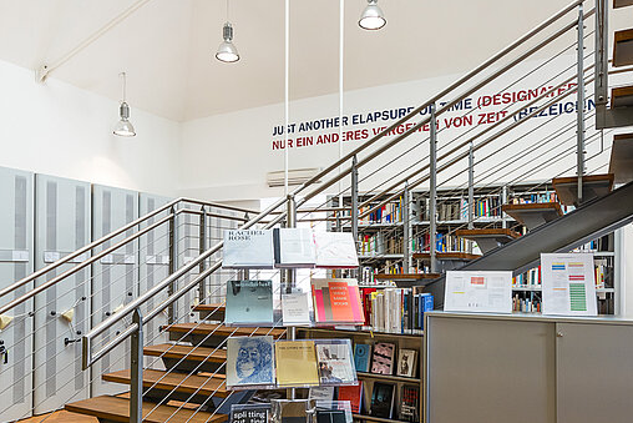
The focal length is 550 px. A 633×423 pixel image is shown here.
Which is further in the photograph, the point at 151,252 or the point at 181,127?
the point at 181,127

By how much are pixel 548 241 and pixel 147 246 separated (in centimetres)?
426

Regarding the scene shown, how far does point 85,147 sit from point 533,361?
23.2ft

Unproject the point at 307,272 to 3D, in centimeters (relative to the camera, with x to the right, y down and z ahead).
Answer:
(-5, 37, 320)

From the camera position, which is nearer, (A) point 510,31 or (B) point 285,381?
(B) point 285,381

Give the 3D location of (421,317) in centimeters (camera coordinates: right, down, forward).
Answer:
(69, 70, 354)

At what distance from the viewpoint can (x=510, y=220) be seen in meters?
6.05

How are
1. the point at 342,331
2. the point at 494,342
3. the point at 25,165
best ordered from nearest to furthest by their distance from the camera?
1. the point at 494,342
2. the point at 342,331
3. the point at 25,165

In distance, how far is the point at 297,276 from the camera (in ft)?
10.3

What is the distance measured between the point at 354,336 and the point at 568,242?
1540 millimetres

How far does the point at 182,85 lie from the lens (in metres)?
9.06

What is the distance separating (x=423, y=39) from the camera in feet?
24.0

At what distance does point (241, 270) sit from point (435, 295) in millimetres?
1583

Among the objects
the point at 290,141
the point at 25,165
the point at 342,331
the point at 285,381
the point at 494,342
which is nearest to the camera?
the point at 285,381

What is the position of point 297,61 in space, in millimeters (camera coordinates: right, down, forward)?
(-275, -2096, 8107)

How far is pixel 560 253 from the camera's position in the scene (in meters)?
3.31

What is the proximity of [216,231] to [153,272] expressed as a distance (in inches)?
51.2

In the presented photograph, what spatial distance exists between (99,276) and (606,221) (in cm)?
458

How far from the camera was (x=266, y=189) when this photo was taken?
28.3 feet

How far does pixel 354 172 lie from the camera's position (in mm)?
3970

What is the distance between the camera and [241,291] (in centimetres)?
273

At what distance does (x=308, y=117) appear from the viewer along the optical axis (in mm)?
8486

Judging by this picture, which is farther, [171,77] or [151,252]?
[171,77]
